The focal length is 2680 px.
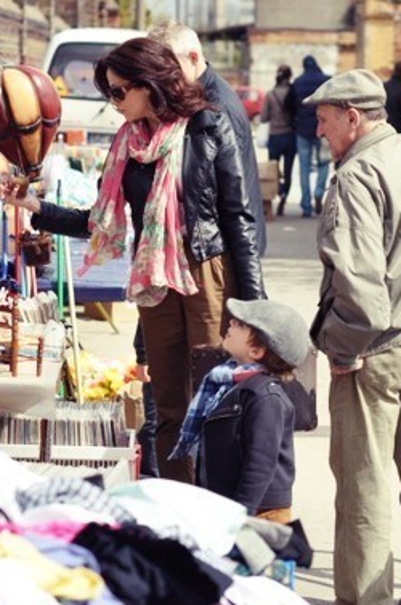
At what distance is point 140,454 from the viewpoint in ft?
38.2

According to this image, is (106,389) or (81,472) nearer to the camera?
(81,472)

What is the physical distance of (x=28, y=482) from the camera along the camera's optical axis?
658 centimetres

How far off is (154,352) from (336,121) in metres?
1.85

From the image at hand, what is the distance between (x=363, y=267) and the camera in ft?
29.9

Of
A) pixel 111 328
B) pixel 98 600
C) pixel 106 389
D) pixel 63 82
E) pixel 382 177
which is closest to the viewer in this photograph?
pixel 98 600

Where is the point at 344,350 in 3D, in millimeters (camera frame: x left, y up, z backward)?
(-498, -167, -9295)

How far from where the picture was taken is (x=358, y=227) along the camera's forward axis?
915 cm

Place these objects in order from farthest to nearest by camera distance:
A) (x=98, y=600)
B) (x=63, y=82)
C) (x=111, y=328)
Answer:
(x=63, y=82)
(x=111, y=328)
(x=98, y=600)

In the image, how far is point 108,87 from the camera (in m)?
10.3

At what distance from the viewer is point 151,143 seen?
10.4 metres

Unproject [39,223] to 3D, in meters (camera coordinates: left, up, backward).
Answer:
(0.65, 0.32, -10.90)

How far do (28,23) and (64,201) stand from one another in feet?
103

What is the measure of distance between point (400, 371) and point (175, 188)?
142 cm

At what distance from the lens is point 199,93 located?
34.3ft

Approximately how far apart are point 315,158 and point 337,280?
2701 centimetres

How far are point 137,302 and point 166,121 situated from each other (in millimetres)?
737

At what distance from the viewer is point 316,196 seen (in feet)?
121

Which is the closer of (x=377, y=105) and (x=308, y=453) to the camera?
(x=377, y=105)

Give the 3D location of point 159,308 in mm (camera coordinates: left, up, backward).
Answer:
(164, -26, -10788)

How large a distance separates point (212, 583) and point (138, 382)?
6.62m

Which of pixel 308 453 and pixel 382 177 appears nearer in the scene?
pixel 382 177

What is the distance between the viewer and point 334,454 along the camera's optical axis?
382 inches
